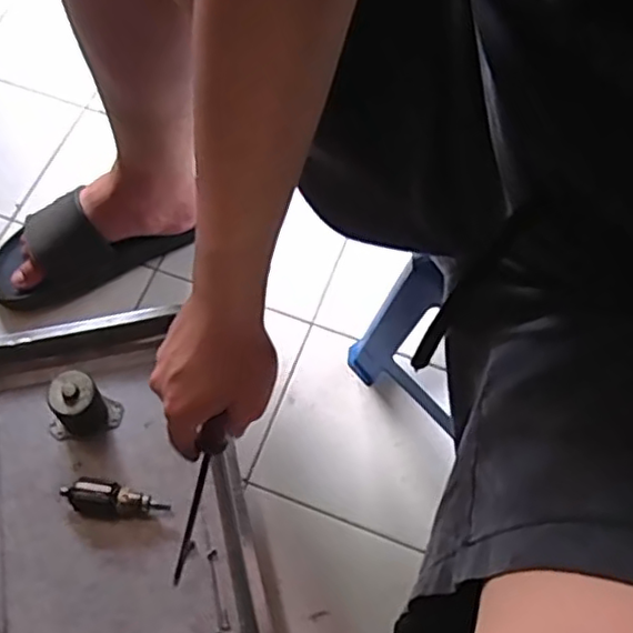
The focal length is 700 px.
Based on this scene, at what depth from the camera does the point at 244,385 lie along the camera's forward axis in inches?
17.88

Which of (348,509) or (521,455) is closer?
(521,455)

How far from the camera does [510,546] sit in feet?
1.00

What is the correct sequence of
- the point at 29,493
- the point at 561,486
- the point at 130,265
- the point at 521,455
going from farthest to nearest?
the point at 130,265
the point at 29,493
the point at 521,455
the point at 561,486

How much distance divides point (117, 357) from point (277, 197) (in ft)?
1.37

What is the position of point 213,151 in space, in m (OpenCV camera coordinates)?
(-0.056, -0.089, 0.379)

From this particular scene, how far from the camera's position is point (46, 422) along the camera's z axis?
72.3cm

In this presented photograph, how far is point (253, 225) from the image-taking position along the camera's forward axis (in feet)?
1.34

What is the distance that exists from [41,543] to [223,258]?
1.402 feet

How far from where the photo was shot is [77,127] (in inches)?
36.05

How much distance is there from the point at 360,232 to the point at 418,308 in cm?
14.4

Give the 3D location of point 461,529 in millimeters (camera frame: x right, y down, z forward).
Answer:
(75, 112, 369)

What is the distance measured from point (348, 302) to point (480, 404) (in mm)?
414

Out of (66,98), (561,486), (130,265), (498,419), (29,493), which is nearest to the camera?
(561,486)

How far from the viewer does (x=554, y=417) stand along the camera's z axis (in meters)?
0.34

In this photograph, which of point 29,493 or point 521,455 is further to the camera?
point 29,493

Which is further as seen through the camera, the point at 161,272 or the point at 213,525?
the point at 161,272

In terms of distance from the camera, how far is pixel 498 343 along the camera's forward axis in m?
0.43

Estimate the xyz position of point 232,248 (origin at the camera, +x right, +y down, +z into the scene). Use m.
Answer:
(-0.050, -0.040, 0.410)

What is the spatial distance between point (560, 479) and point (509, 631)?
7.2 cm

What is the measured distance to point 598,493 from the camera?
283 mm

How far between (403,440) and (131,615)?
326mm

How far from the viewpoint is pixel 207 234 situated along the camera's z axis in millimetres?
405
